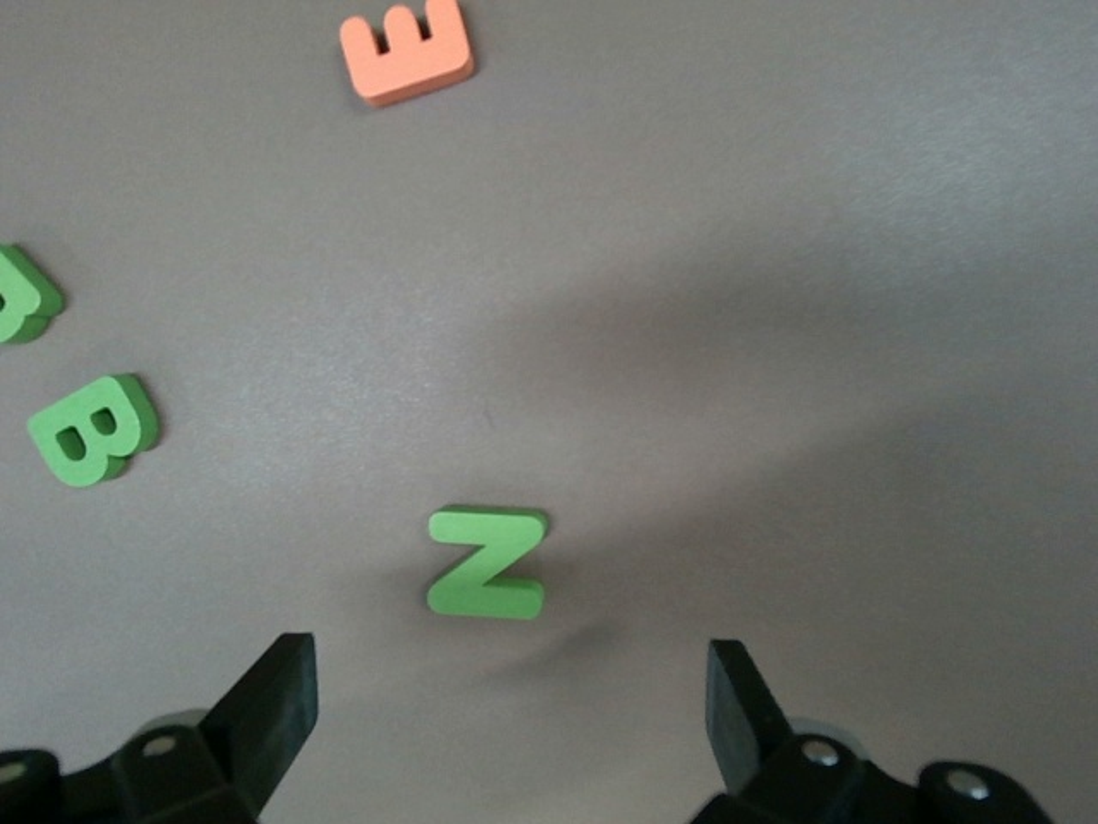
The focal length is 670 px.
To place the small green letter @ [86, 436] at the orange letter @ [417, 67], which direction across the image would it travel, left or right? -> Right.
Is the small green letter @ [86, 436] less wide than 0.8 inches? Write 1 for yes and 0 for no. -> 0
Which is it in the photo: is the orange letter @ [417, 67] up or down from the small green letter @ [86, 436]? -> Up.
